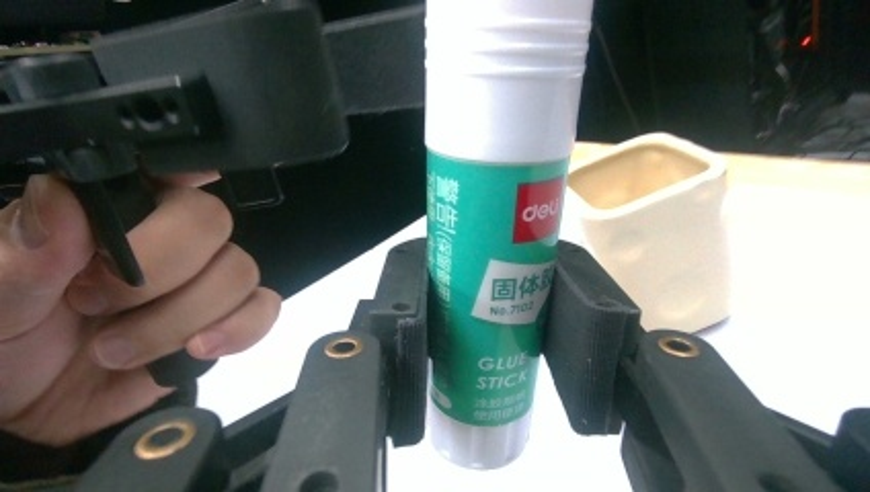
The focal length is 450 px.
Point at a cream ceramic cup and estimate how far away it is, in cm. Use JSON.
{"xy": [663, 169], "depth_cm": 29.3}
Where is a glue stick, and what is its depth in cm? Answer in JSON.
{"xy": [505, 46], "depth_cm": 6.4}
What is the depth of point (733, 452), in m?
0.049
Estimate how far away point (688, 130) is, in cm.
142.2
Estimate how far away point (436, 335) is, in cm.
9.1
